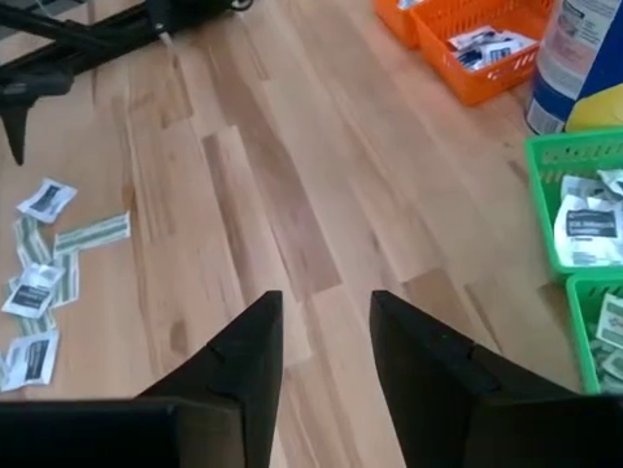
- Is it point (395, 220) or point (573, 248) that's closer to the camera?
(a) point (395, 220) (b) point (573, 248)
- (b) point (573, 248)
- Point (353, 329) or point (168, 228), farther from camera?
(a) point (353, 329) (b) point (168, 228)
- (b) point (168, 228)
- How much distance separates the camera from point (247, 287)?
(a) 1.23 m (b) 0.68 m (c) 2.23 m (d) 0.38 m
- (d) 0.38 m
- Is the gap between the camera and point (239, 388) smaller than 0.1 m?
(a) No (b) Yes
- (b) Yes
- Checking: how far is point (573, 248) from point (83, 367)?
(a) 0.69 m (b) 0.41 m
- (b) 0.41 m
